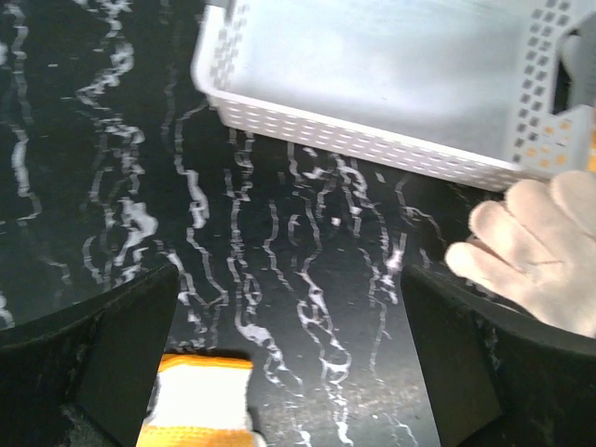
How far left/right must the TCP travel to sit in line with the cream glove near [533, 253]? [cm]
17.1 centimetres to the right.
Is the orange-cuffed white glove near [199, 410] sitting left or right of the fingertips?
Left.
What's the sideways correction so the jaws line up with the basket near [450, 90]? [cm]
15.4 centimetres to the right.
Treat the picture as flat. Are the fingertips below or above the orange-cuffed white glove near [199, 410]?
Above.
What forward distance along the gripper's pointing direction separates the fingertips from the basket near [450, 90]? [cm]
24.8 centimetres.
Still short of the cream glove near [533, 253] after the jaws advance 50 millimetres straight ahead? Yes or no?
Yes.
